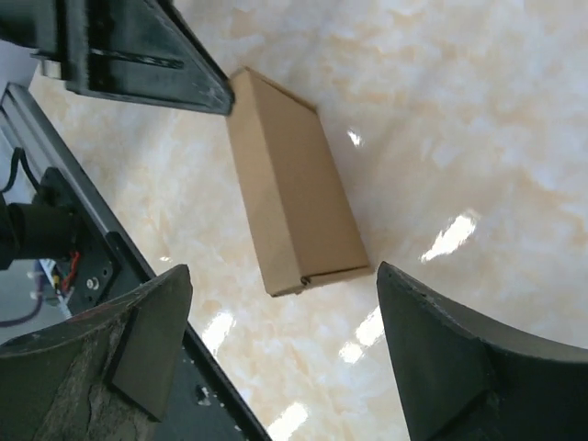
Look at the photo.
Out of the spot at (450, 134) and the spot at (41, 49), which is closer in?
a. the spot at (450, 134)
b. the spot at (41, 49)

b

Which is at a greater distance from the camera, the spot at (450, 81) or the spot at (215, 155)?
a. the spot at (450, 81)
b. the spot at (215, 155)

b

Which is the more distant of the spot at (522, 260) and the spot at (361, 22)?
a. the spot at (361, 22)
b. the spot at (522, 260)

a

